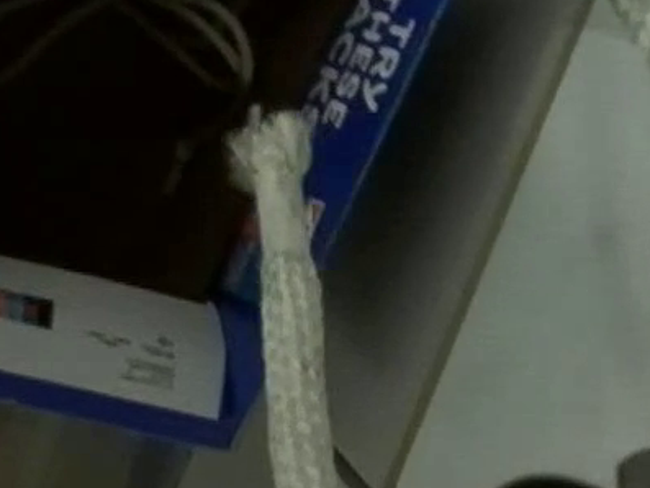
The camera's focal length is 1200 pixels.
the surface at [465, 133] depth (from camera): 47.7 cm.
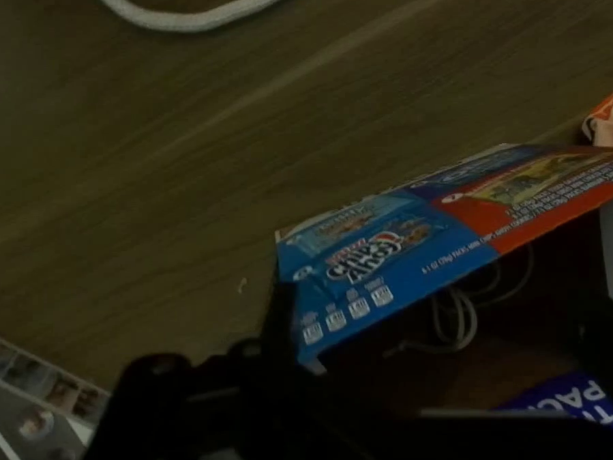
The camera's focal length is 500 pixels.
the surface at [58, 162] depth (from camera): 45.7 cm.
